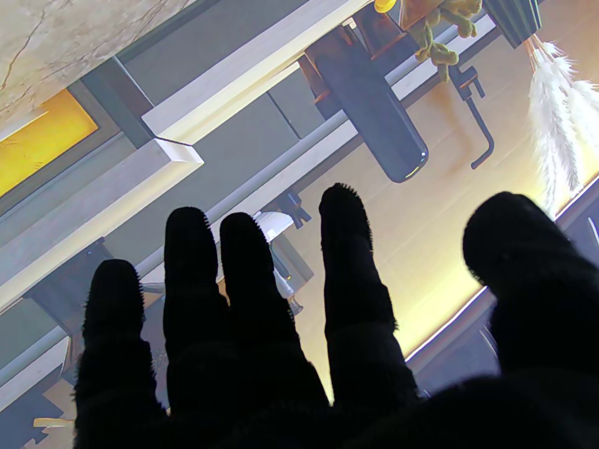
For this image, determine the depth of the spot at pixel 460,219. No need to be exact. It's about 61 centimetres away.
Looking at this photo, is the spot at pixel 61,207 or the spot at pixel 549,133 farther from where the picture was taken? That's the spot at pixel 549,133.
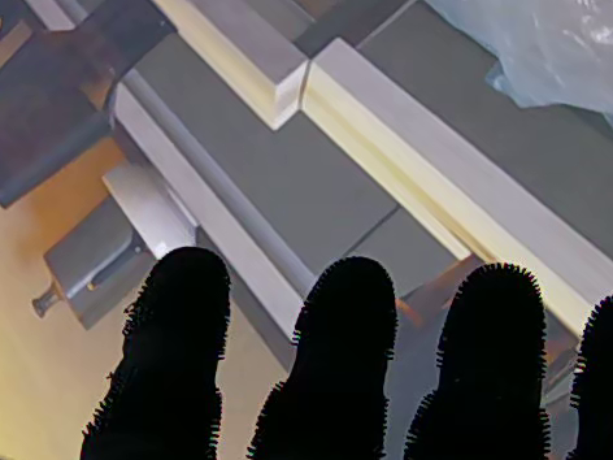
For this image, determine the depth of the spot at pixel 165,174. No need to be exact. It's about 64 centimetres away.
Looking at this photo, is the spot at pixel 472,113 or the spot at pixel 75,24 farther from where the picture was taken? That's the spot at pixel 75,24.
